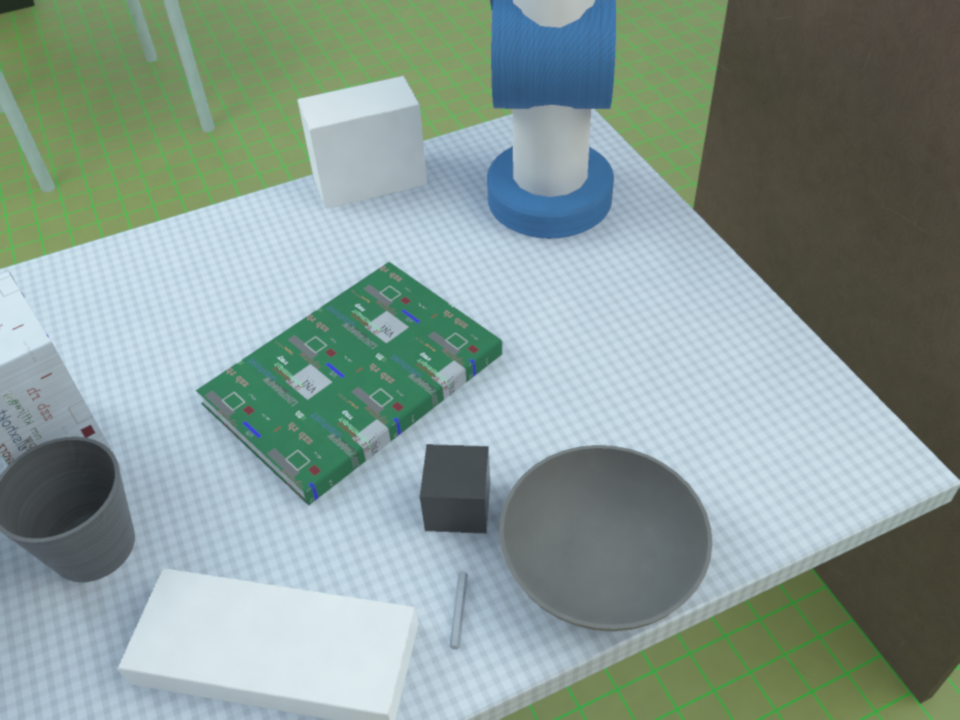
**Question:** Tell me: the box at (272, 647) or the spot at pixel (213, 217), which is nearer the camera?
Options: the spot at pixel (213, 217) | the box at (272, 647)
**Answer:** the box at (272, 647)

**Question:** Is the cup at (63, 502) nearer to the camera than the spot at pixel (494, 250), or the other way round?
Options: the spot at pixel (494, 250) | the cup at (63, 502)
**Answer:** the cup at (63, 502)

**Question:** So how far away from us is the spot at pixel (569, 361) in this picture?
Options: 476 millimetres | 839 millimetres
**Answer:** 839 millimetres

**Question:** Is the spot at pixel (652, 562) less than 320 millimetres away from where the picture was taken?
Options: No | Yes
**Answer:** No

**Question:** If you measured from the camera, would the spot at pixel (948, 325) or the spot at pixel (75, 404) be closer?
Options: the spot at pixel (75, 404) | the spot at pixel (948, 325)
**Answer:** the spot at pixel (75, 404)

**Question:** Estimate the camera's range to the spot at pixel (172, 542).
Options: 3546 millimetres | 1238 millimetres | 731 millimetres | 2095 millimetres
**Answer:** 731 millimetres

